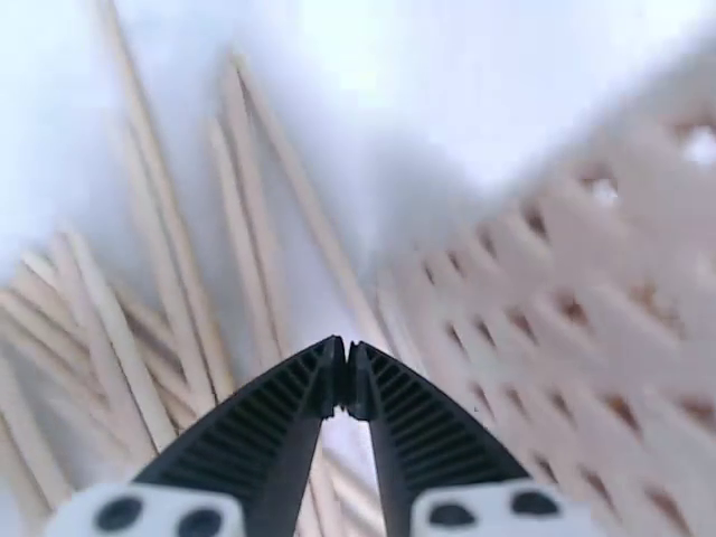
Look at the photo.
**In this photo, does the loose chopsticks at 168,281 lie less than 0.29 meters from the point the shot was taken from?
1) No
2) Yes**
2

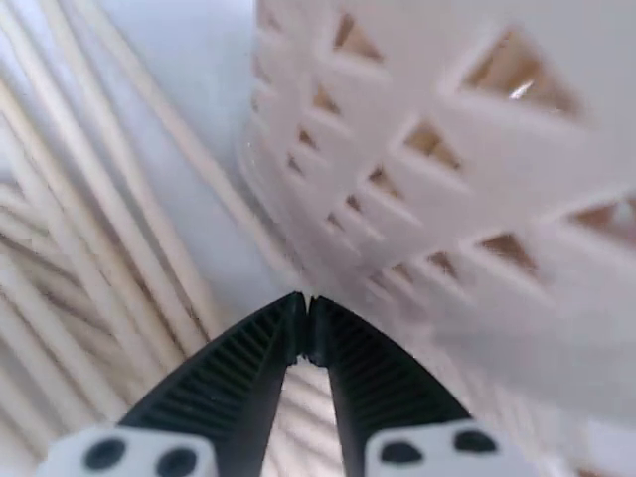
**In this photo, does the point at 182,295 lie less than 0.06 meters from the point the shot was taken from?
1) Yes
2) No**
2

